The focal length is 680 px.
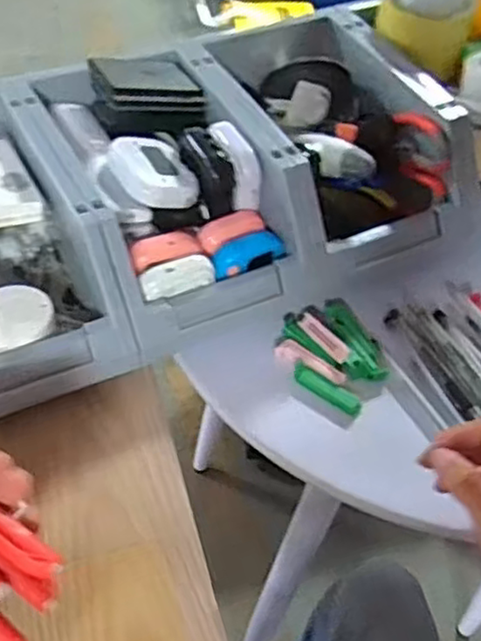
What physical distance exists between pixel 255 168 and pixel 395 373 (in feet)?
0.638

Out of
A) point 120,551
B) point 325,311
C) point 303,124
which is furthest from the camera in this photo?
point 303,124

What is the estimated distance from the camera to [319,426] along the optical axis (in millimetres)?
516

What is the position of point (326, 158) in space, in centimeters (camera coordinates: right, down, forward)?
(7.1, -13.0, 58.9)

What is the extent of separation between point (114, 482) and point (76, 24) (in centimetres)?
208.9

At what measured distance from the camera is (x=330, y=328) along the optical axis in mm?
562

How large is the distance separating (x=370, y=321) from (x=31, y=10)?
210.0 centimetres

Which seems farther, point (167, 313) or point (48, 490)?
point (167, 313)

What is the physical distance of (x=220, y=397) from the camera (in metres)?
0.529

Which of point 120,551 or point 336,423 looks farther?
point 336,423

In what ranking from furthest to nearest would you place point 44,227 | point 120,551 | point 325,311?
point 325,311
point 44,227
point 120,551

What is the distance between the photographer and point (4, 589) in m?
0.301

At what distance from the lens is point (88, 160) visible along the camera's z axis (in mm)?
546

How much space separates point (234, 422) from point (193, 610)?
153 mm

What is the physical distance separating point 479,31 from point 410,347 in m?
0.338

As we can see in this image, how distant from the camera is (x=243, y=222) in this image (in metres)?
0.561

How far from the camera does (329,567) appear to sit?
119.4 cm

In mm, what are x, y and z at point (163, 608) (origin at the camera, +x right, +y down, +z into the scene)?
(-48, 181, 405)

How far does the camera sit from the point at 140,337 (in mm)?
491

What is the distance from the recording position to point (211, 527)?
1258mm

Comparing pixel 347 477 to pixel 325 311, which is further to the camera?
pixel 325 311

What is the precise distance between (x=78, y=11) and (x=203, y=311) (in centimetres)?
207.2

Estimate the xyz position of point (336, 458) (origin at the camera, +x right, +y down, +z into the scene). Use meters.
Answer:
(0.072, 0.103, 0.498)
